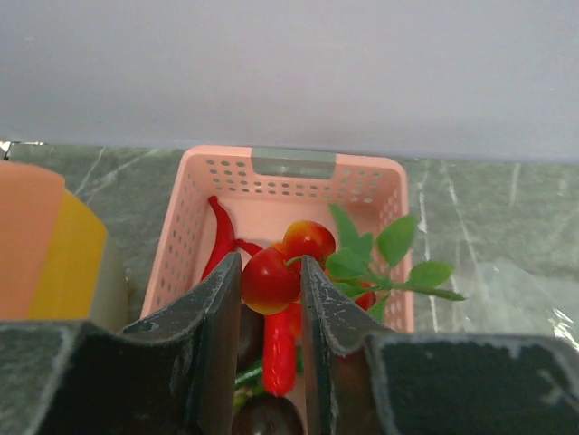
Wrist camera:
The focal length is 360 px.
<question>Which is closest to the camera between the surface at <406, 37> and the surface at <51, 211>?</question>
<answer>surface at <51, 211></answer>
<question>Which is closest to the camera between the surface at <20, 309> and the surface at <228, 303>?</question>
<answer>surface at <228, 303></answer>
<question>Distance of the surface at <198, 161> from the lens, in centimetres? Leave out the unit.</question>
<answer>34</answer>
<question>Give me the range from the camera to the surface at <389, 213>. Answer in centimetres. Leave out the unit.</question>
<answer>34</answer>
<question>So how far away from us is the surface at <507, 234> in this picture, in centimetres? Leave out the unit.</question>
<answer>39</answer>
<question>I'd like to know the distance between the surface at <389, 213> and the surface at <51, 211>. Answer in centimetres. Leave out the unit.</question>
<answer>27</answer>
